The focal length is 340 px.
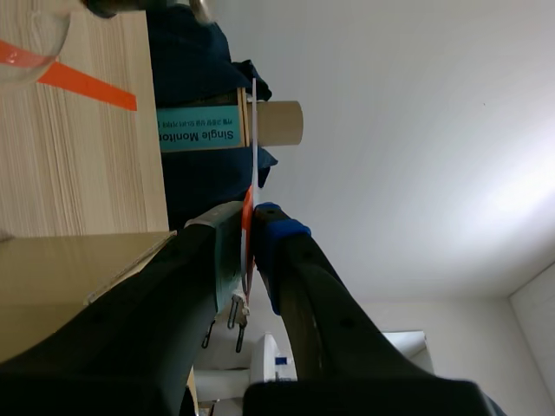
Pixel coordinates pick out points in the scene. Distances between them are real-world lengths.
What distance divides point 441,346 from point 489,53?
198.4cm

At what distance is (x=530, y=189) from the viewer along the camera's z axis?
1.422 meters

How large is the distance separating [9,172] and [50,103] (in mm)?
69

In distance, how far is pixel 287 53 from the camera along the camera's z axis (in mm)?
960

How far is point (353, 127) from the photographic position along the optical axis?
1170 millimetres

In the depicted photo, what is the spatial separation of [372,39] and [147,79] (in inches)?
28.06

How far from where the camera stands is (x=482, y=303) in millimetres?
2385

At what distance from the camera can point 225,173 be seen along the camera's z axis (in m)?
0.532

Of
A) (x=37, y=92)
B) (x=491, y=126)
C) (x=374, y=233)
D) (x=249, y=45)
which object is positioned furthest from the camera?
(x=374, y=233)

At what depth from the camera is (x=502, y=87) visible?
1049 millimetres

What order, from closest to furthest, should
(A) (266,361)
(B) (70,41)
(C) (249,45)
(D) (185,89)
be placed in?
(B) (70,41) → (D) (185,89) → (C) (249,45) → (A) (266,361)

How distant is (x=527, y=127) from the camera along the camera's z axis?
116.8 cm

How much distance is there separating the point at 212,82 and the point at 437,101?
33.37 inches

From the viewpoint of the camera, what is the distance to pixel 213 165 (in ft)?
1.718

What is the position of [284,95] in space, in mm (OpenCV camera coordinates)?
(6, -347, 1067)

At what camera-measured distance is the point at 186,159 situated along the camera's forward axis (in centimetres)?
51.5

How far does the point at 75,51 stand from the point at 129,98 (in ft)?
0.315

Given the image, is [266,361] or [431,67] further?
[266,361]

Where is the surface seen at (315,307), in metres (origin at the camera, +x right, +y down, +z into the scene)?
(0.007, 0.021, 0.071)

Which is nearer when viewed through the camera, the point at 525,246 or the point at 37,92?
the point at 37,92

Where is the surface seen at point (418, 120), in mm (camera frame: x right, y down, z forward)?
(459, -291, 1144)

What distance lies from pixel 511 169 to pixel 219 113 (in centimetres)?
127.5
